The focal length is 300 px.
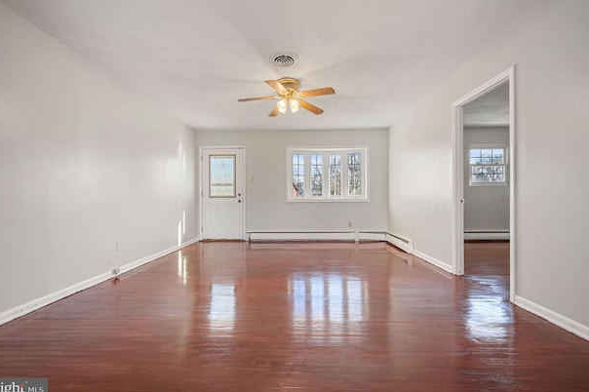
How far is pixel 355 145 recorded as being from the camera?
6.74 meters

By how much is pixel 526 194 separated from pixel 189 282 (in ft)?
11.4

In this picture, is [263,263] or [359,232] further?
[359,232]

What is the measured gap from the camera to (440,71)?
356 centimetres

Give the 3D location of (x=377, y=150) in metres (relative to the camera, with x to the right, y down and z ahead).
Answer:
(1.87, -1.02, 6.72)

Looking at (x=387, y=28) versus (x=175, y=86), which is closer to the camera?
(x=387, y=28)

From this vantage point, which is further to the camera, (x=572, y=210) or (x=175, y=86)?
(x=175, y=86)

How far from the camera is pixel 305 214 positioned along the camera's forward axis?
679 cm

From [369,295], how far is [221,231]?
452 centimetres

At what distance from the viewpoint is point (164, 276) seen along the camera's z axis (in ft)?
12.3

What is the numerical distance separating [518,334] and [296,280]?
2089mm

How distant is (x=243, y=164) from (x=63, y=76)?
400 cm

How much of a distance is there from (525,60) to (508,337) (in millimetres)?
2261

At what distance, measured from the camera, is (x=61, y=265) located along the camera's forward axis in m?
2.90

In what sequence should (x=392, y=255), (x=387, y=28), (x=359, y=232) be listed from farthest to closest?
(x=359, y=232) > (x=392, y=255) > (x=387, y=28)

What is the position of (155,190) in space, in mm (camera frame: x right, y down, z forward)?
(-2225, -88, 4774)

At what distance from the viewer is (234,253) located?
5.34 meters

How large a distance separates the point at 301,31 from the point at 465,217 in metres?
5.82

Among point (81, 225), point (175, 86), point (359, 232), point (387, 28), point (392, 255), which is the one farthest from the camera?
point (359, 232)

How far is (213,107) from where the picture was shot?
490 cm

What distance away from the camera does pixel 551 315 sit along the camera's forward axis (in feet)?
7.61

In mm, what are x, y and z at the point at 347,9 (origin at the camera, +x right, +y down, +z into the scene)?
(419, -1474, 2343)

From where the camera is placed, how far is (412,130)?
519 centimetres
